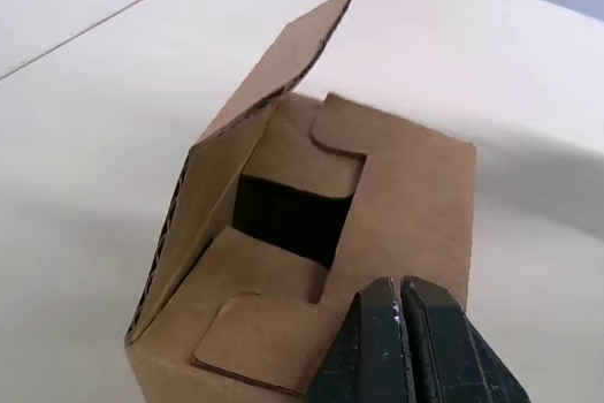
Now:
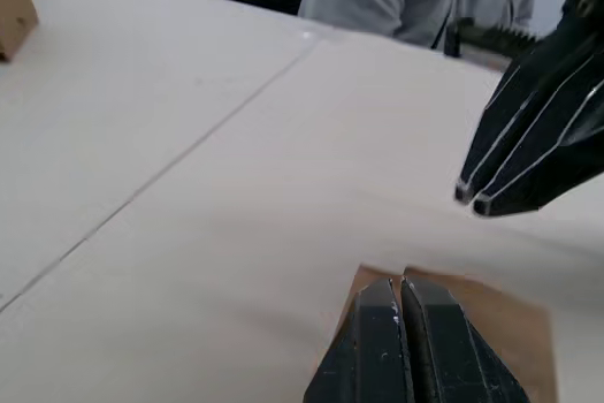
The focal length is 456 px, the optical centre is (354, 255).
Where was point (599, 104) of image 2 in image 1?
moved
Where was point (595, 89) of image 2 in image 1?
moved
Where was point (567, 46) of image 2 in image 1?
moved
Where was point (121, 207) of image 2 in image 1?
[39, 67]
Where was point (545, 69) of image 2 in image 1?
moved
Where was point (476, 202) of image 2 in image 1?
moved
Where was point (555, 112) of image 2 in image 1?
moved
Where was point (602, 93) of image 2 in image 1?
moved
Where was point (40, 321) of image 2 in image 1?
out of view
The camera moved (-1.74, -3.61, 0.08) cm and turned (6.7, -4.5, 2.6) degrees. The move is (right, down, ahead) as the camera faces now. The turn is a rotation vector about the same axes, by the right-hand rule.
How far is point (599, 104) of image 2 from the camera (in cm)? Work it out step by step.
Match in image 1: it moved, so can't triangulate
Estimated depth: about 9.7 cm
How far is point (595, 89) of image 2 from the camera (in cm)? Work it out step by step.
Match in image 1: it moved, so can't triangulate
Estimated depth: about 9.9 cm
